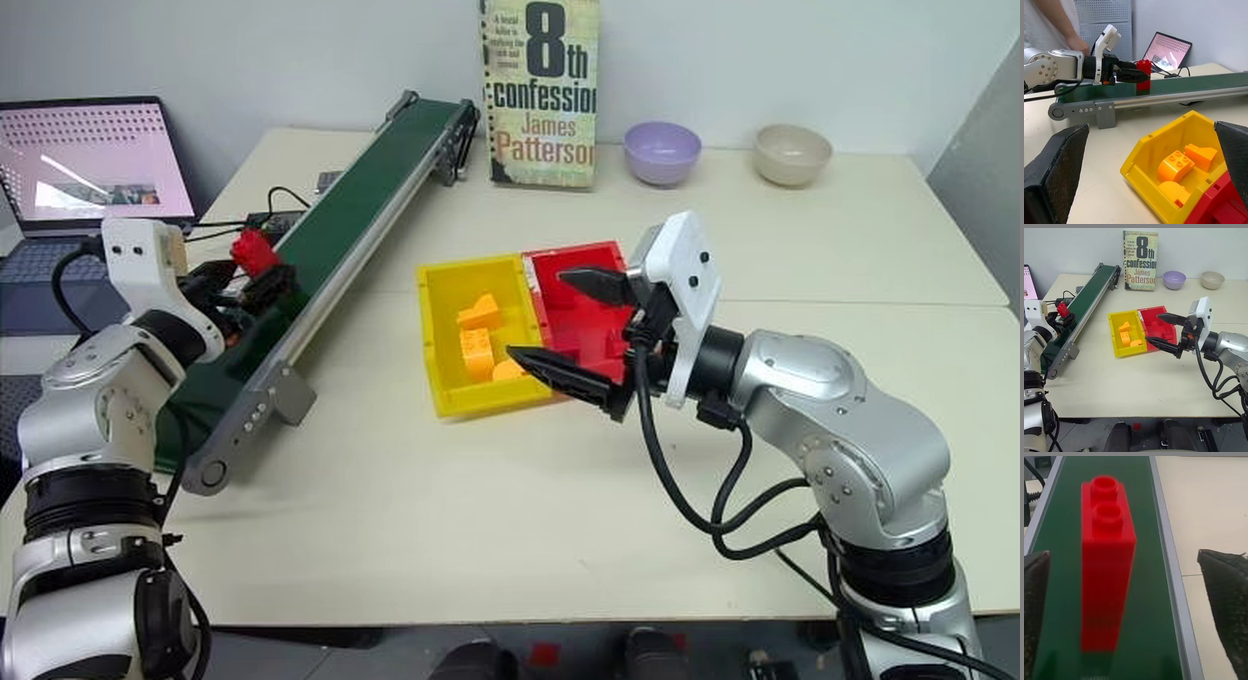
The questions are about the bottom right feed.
The estimated depth of the block near <1107, 560> from the camera is 9 centimetres.
